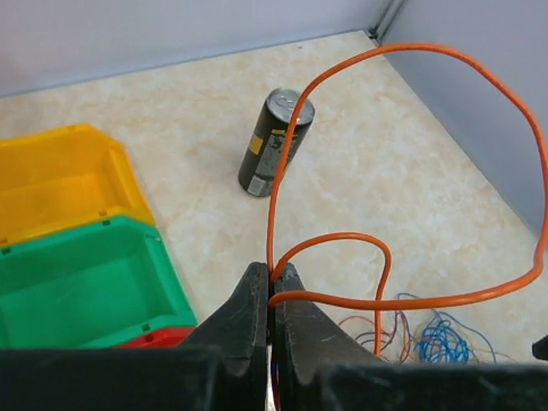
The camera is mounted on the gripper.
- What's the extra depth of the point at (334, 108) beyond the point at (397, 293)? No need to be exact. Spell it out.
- fifteen centimetres
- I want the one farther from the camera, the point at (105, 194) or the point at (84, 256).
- the point at (105, 194)
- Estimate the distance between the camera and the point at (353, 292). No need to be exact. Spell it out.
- fifty-six centimetres
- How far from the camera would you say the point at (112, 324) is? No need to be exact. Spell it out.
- forty-five centimetres
